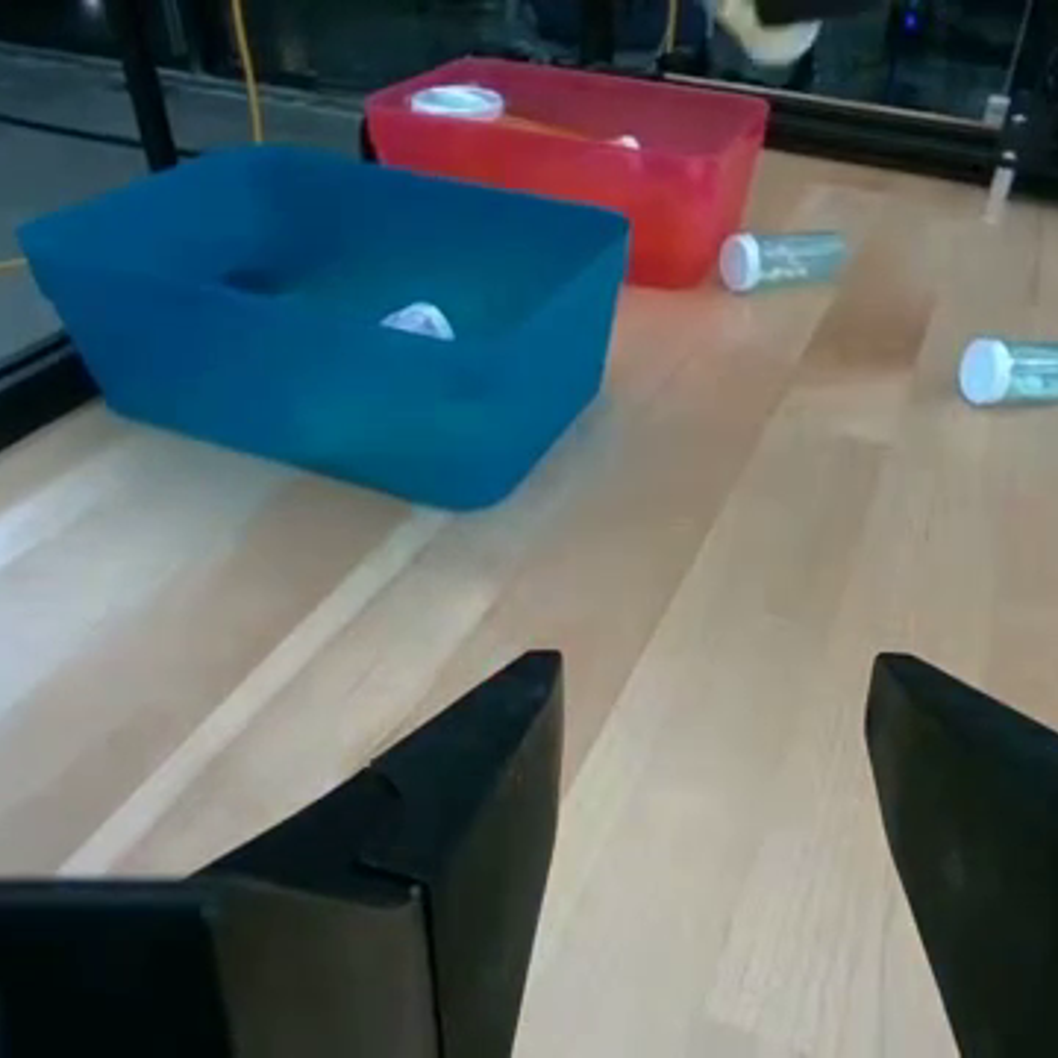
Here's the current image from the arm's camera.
State whether the blue bin at (189, 339) lies to the right or left of the white cap at (985, 371) as seen in the image. left
Is the blue bin at (189, 339) too wide for gripper fingers that max out at 0.09 m? (yes/no) yes
